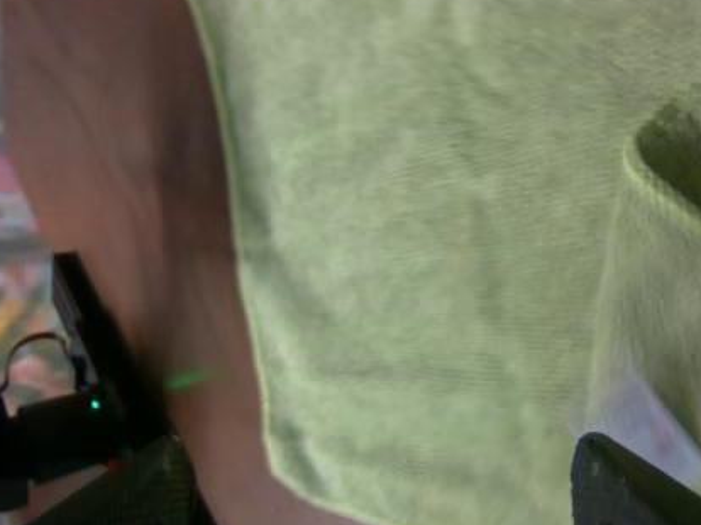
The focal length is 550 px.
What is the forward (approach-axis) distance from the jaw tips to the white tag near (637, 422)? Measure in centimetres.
4.4 cm.

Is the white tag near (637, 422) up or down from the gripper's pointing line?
Down.

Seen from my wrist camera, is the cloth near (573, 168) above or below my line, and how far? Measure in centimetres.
Up by 3.4 cm.

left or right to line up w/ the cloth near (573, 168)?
Right.

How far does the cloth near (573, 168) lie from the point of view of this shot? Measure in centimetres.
15.7 cm.

